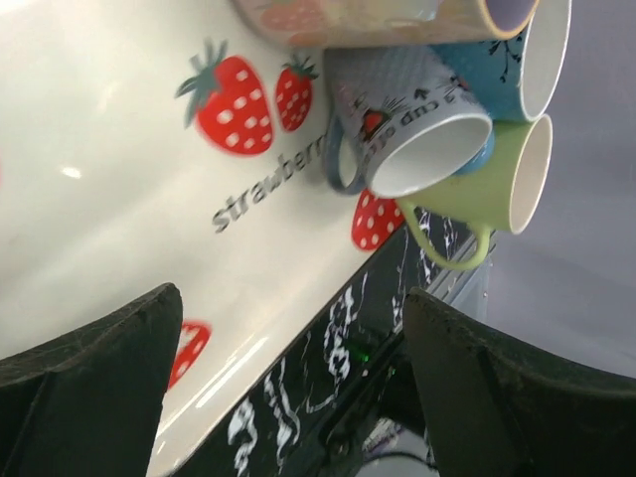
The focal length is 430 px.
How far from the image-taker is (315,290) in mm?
308

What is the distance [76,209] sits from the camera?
167 mm

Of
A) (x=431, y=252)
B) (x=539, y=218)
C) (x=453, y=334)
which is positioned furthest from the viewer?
(x=539, y=218)

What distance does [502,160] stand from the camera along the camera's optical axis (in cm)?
27.1

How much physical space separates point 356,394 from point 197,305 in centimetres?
23.2

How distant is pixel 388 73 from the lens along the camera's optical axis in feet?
0.707

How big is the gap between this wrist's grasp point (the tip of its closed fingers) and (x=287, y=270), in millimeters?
132

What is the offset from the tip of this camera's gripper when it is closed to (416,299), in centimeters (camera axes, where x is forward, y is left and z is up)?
(-1.4, -4.0, 0.0)

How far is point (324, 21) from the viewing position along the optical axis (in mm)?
185

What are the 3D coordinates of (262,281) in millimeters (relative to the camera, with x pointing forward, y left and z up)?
(264, 34, -27)

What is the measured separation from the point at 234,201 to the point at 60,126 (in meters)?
0.094

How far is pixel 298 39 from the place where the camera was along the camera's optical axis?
20.8 centimetres

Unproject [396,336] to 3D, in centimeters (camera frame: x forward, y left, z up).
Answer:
(45.1, -8.1, -10.2)

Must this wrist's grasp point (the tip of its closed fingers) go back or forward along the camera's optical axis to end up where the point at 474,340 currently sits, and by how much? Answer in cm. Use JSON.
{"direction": "back", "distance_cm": 5.3}

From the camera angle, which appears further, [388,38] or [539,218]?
[539,218]

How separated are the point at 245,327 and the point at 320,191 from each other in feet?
0.331

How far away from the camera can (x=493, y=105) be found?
0.819ft

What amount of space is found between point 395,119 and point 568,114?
0.363m

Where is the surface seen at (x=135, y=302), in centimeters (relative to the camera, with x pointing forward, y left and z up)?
(12.1, 5.3, -1.9)

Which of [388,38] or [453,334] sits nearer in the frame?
[453,334]

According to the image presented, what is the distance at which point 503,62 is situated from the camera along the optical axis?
9.01 inches

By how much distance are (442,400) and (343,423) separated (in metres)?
0.314

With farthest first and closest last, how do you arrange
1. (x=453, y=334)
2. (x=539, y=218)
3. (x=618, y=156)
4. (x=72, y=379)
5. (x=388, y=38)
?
(x=539, y=218) → (x=618, y=156) → (x=388, y=38) → (x=453, y=334) → (x=72, y=379)

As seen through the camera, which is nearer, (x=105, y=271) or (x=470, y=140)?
(x=105, y=271)

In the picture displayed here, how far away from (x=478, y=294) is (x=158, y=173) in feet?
1.829

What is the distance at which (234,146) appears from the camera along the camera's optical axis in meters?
0.223

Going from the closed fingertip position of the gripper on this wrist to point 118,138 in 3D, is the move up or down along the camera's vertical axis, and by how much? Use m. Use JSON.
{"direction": "up", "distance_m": 0.061}
